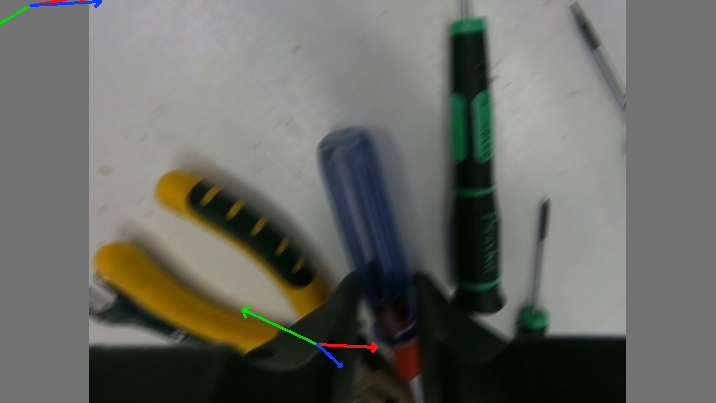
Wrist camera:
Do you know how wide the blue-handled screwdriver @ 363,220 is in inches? 0.7 inches
